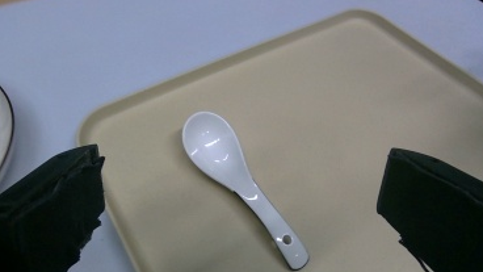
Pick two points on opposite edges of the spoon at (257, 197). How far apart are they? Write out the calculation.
True size ≈ 13.5 cm
Edge pixels: (189, 117), (307, 256)
Size in the image = sqrt((307 - 189)^2 + (256 - 117)^2) = 182 px
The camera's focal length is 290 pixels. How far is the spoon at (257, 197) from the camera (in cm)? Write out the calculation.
Distance from the camera = focal length * true size / size in the image = 290 * 13.5 / 182 = 21.5 cm
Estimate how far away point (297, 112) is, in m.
0.272
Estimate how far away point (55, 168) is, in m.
0.071
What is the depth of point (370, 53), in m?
0.328
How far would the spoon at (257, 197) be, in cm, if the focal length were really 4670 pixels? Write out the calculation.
Distance from the camera = focal length * true size / size in the image = 4670 * 13.5 / 182 = 346.4 cm
